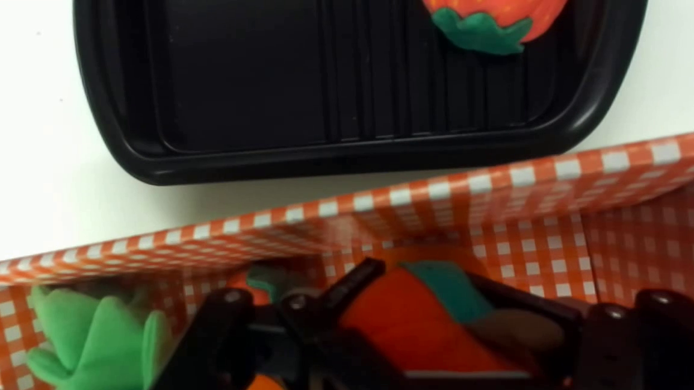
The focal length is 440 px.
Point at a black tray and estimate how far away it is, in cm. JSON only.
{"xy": [246, 89], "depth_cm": 23.3}
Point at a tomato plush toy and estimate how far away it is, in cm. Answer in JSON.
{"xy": [487, 26], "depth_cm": 16.7}
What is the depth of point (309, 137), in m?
0.225
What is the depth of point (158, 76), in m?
0.248
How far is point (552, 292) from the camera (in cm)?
20.2
